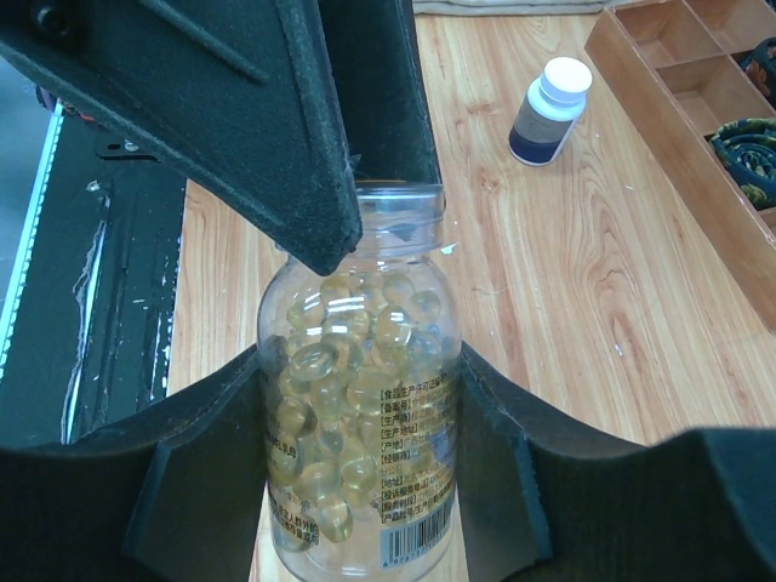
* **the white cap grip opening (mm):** 38
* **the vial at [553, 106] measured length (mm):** 95
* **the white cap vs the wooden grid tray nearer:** white cap
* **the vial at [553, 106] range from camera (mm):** 387
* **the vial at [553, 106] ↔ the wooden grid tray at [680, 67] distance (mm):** 183
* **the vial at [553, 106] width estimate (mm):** 47
